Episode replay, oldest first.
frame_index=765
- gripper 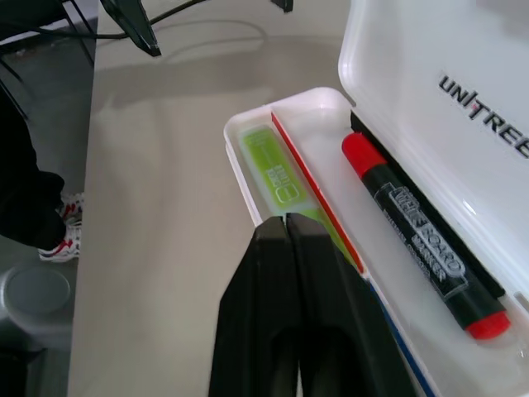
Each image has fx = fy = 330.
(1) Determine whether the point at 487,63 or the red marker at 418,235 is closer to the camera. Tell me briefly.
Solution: Closer: the point at 487,63
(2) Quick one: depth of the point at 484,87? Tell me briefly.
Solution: 0.125 m.
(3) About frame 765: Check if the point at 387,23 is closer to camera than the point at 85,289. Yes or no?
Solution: yes
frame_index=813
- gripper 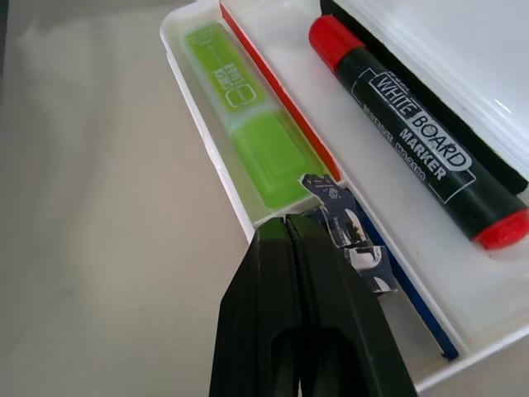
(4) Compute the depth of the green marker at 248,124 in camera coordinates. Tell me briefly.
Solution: Its depth is about 0.127 m.
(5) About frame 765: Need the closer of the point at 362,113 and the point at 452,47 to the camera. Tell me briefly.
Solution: The point at 452,47, by the look of it.
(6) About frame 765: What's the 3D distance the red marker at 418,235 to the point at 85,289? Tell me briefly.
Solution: Estimated: 0.192 m.
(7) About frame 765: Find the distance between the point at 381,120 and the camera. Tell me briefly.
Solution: Around 0.185 m.
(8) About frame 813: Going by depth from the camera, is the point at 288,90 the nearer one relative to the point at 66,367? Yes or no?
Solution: no
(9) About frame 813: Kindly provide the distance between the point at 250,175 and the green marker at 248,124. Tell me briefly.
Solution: About 0.021 m apart.
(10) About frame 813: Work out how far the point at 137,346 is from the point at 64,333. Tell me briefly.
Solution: Best guess: 0.034 m.
